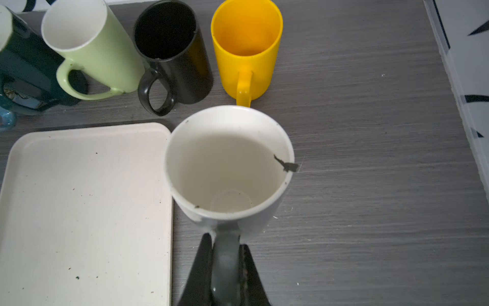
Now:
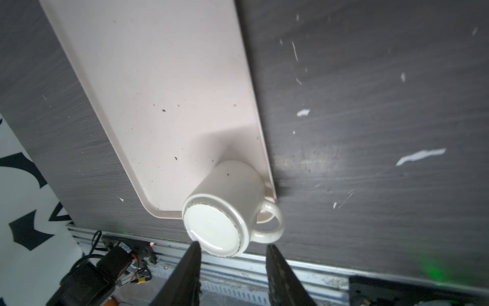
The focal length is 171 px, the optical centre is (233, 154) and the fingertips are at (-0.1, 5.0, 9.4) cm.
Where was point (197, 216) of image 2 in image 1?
out of view
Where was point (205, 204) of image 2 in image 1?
out of view
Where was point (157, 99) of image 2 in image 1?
[76, 264]
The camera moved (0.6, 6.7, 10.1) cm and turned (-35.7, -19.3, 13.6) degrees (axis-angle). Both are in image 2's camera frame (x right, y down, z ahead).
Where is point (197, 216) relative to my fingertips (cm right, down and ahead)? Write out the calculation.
Same point in image 1: out of view, so can't triangulate
Depth by eye: about 18.2 cm
Right of the camera: about -3.9 cm
Down from the camera: about 6.1 cm
From the fingertips = (right, down, depth) - fingertips = (-3.9, 6.1, 18.2) - (-0.1, 5.0, 9.4) = (-3.8, 1.1, 8.8) cm
If I closed now, would that point be between the fingertips? no
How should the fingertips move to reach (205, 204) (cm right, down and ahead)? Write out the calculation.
Same point in image 1: out of view, so can't triangulate
Depth by eye: about 17.1 cm
Right of the camera: about -2.8 cm
Down from the camera: about 4.6 cm
From the fingertips = (right, down, depth) - fingertips = (-2.8, 4.6, 17.1) - (-0.1, 5.0, 9.4) = (-2.7, -0.4, 7.7) cm
If I closed now, would that point be between the fingertips? no
